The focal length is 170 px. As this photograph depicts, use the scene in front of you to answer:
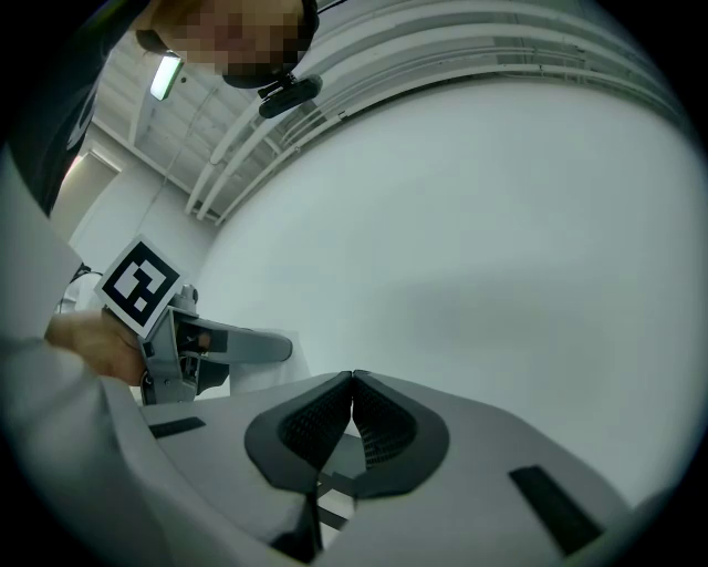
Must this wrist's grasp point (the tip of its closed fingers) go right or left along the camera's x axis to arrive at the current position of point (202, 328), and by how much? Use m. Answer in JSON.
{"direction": "left", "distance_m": 0.112}

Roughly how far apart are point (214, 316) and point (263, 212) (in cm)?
61.3

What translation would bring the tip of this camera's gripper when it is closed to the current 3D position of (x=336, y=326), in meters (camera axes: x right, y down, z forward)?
(-0.026, 0.023, 0.189)

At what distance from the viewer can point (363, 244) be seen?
34.3 cm

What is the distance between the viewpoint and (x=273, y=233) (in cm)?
61.6

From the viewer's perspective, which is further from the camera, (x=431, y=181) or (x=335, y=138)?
(x=335, y=138)

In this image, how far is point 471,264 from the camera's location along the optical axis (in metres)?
0.22

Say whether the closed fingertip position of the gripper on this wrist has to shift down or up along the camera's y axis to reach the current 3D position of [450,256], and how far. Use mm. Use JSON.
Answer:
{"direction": "up", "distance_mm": 98}

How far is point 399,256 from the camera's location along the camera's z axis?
288 millimetres

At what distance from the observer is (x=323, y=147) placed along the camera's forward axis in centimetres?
84.4

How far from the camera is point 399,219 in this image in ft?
1.05

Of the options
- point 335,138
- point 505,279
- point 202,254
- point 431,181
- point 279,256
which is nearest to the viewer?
point 505,279

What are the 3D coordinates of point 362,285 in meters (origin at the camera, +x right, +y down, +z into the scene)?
(0.013, 0.001, 0.303)

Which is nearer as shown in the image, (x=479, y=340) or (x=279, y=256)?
(x=479, y=340)

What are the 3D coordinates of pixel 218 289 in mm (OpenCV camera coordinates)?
(-736, 28, 754)

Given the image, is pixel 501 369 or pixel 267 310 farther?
pixel 267 310

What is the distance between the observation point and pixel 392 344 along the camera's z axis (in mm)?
236

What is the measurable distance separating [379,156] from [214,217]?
87.83 inches

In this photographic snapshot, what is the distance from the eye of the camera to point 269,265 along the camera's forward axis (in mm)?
521

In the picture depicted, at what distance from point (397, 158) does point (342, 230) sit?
292 millimetres

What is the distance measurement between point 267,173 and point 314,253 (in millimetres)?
1294

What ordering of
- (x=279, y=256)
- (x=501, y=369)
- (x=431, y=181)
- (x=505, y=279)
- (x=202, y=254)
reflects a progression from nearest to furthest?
(x=501, y=369) → (x=505, y=279) → (x=431, y=181) → (x=279, y=256) → (x=202, y=254)

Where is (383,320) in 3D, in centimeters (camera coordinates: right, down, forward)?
(4.5, 5.7, 25.7)

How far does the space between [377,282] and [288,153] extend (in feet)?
4.32

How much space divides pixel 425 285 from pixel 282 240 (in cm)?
49.0

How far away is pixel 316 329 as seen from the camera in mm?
316

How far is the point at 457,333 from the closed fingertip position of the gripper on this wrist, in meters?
0.17
